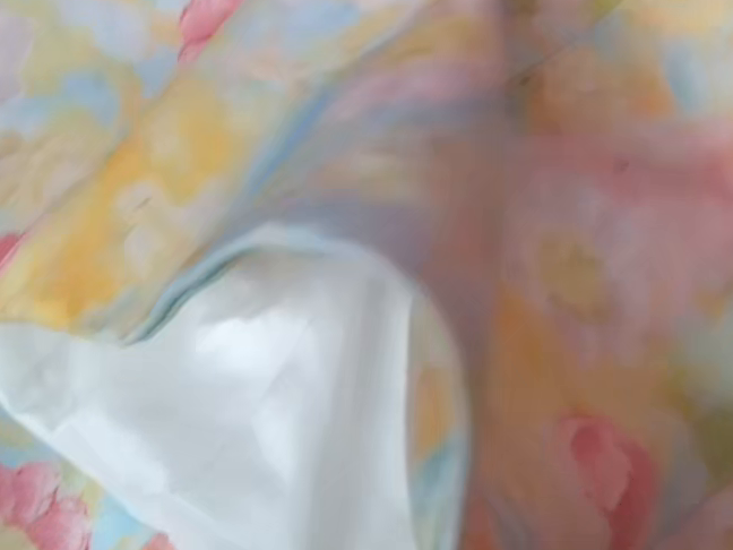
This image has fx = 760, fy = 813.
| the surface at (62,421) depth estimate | 19.3 centimeters |
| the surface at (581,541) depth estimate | 17.3 centimeters |
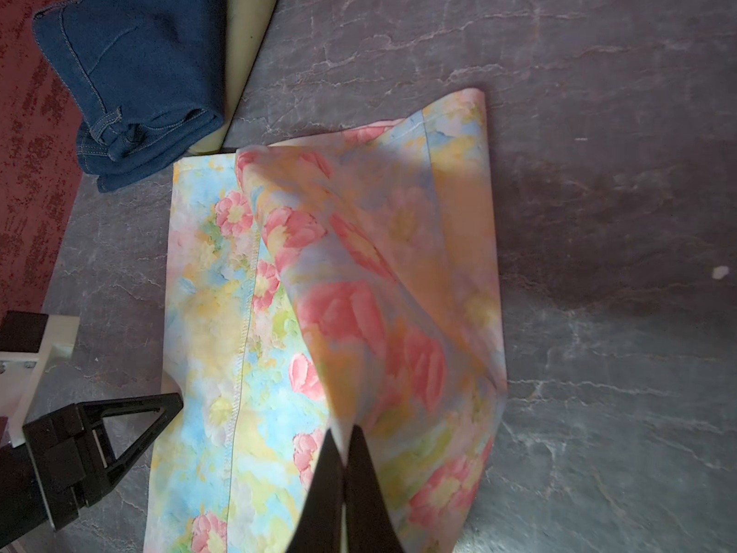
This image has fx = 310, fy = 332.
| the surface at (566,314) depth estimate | 20.2 centimeters |
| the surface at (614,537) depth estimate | 18.2 centimeters |
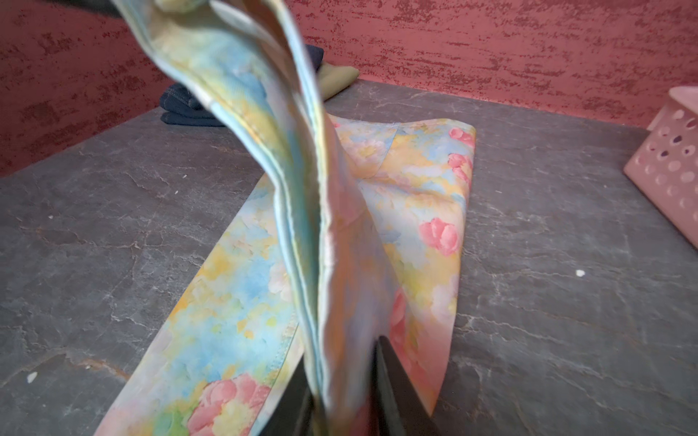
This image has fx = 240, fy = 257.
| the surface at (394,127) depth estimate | 33.7 centimeters |
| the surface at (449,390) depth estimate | 15.5 centimeters |
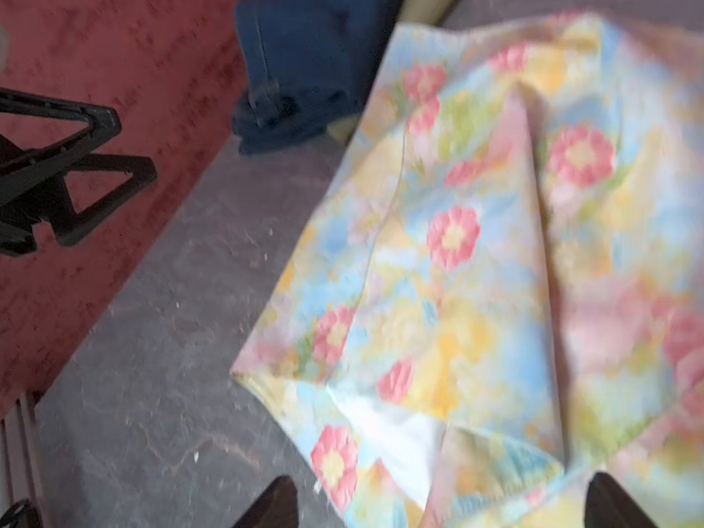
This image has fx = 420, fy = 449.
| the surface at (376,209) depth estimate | 38.1 centimeters |
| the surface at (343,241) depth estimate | 38.1 centimeters |
